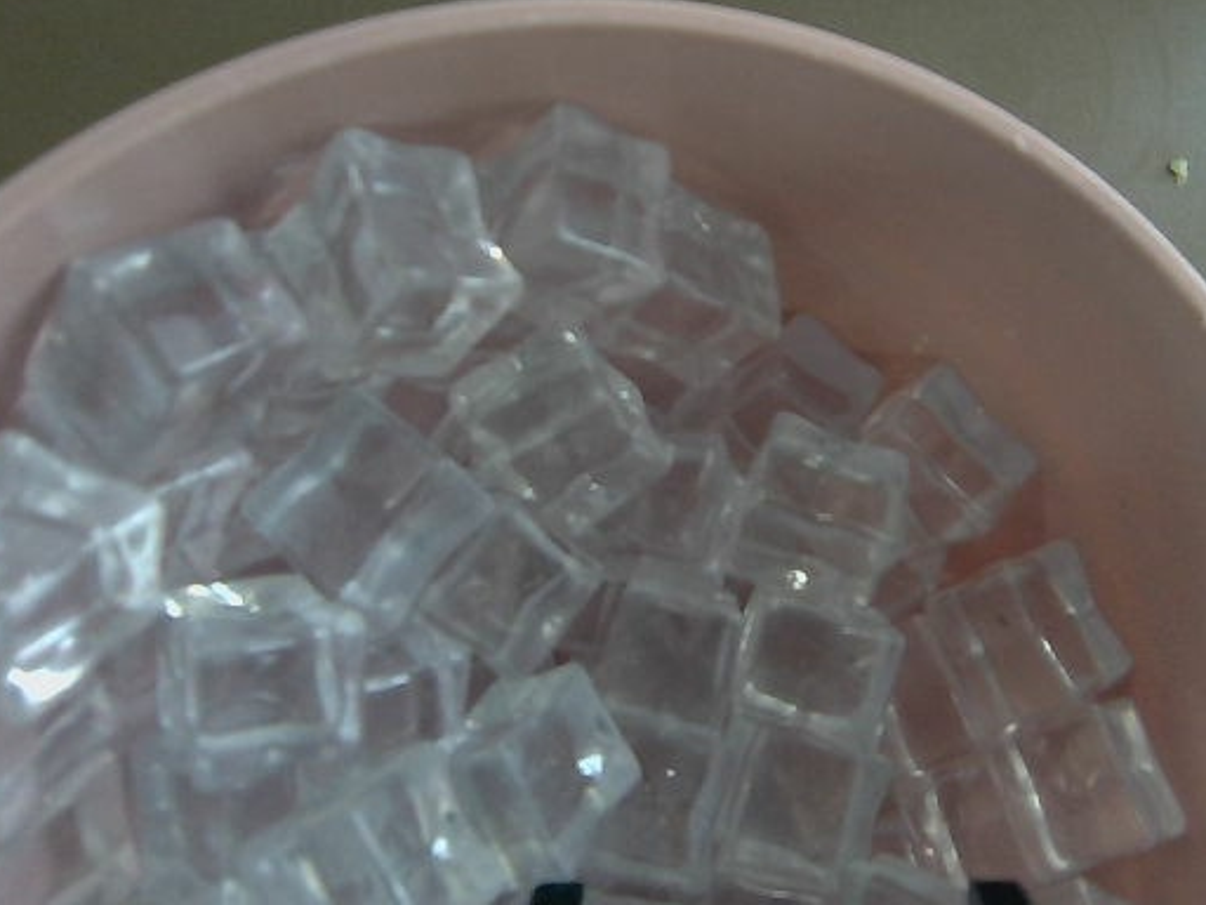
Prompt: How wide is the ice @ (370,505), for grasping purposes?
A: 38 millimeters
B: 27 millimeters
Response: B: 27 millimeters

